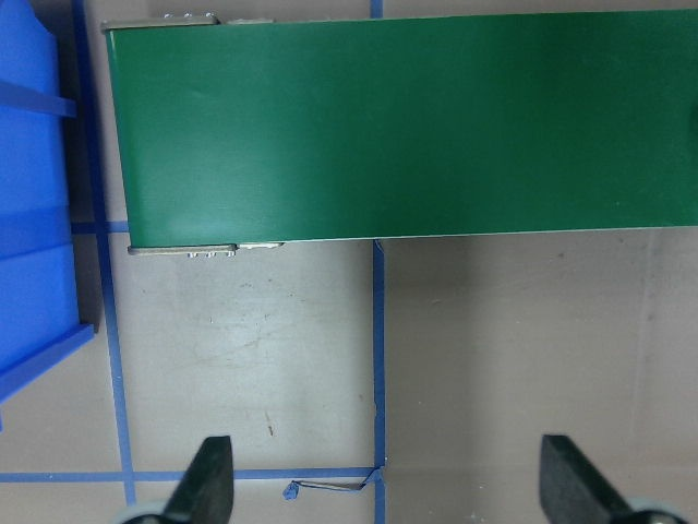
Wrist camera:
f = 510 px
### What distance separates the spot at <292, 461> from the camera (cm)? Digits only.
48.1

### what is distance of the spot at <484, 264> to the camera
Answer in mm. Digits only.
448

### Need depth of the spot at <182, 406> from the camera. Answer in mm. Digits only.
471

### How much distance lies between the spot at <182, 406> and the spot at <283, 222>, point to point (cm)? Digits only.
22.0

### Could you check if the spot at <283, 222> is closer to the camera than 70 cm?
yes

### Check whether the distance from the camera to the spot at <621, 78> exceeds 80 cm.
no

